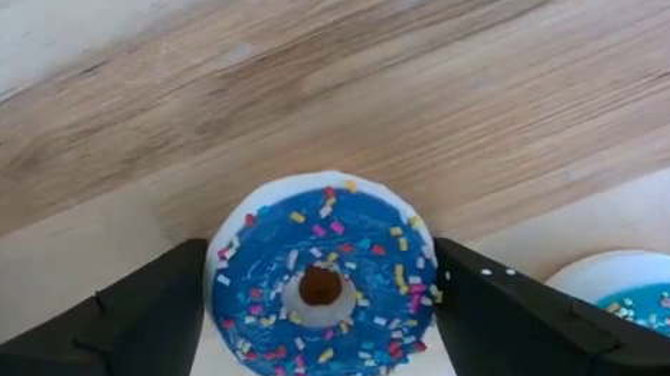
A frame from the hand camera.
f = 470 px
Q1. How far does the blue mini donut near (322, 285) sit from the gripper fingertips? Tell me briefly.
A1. About 0.4 inches straight-line.

